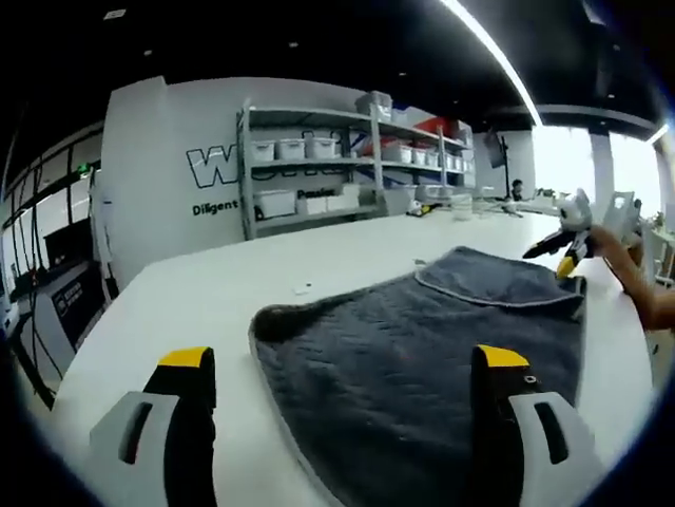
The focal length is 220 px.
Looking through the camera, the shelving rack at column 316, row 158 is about 217cm away.
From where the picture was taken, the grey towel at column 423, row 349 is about 21cm away.
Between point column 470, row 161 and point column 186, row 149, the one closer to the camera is point column 186, row 149.
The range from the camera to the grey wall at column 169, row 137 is 166cm.
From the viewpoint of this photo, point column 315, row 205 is 231cm away.
